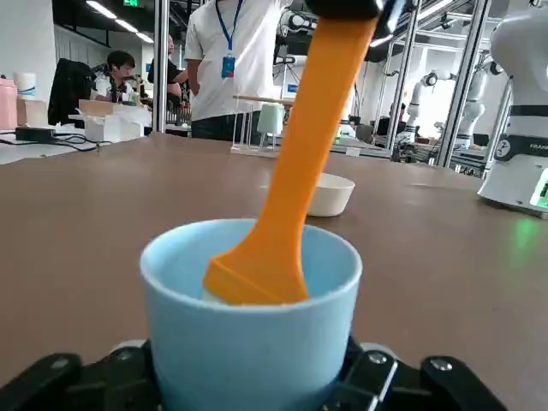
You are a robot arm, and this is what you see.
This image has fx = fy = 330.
The blue cup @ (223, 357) has a depth from the camera of 7.8 centimetres.
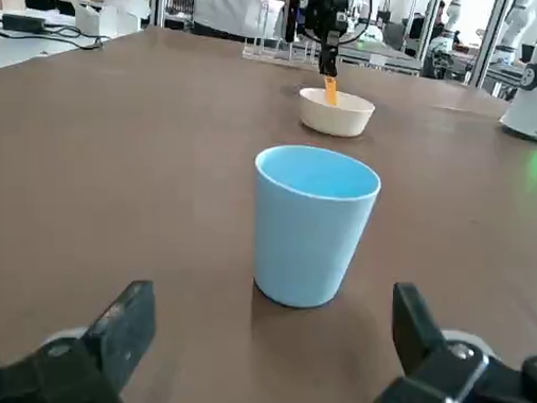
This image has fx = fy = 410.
The blue cup has a depth from the camera of 23.6 centimetres.
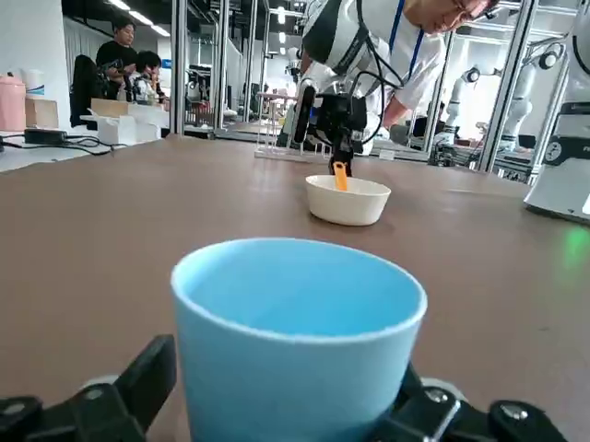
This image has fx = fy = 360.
The blue cup has a depth from the camera of 14.1 centimetres.
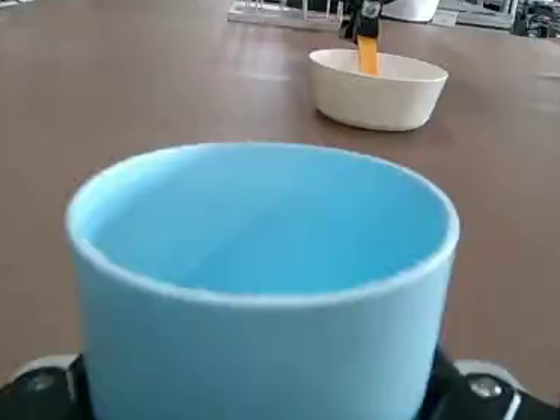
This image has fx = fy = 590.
The blue cup has a depth from the camera of 13.9 centimetres.
